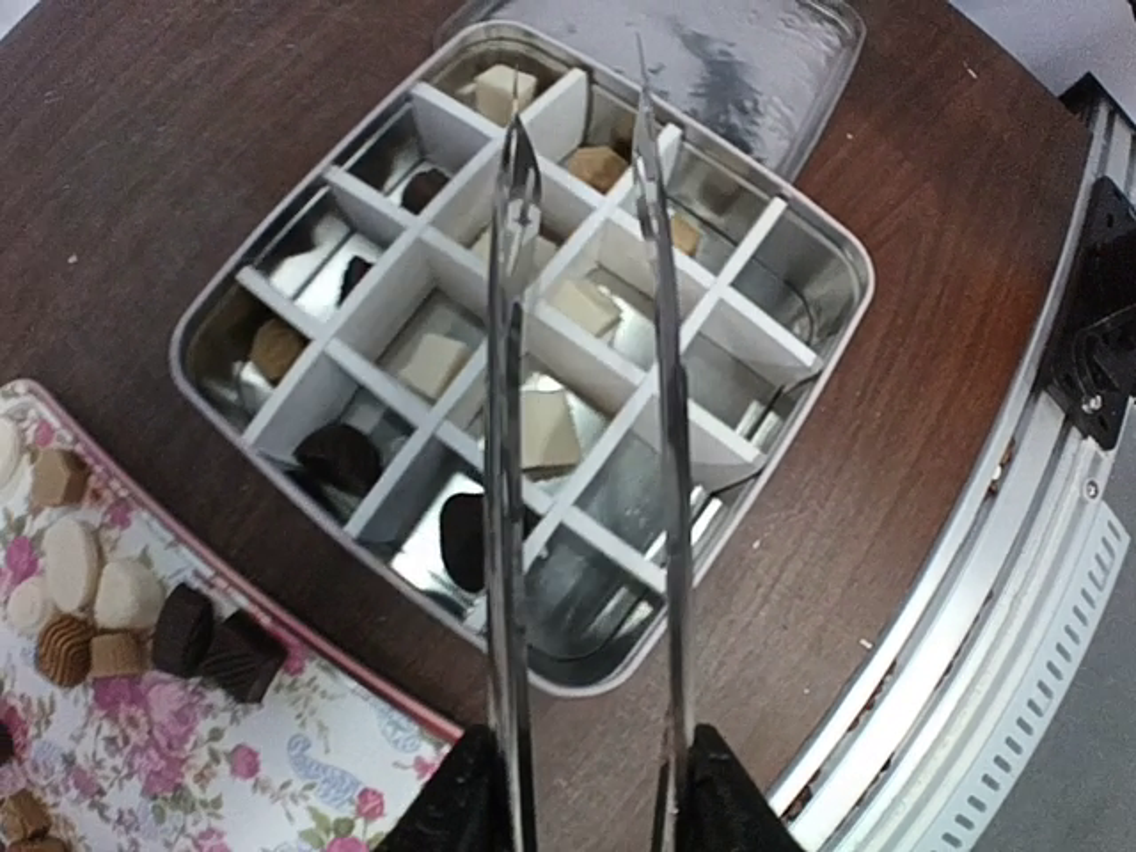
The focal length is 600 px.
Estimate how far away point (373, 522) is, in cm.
17.2
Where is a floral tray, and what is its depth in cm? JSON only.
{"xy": [148, 762], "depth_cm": 18.3}
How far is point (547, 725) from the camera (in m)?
0.21
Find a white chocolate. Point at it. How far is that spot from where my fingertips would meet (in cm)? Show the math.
Where the fingertips would meet: pixel (589, 752), depth ≈ 9.3 cm
White chocolate: pixel (435, 362), depth ≈ 18.7 cm
Ahead = object depth − fingertip depth = 18.7 − 9.3 = 9.4 cm
Right of the fingertips ≈ -4.8 cm
Down from the fingertips ≈ -7.9 cm
Straight-line distance = √(ahead² + right² + down²) = √(9.4² + (-4.8)² + (-7.9)²) = 13.2 cm
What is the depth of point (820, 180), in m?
0.26
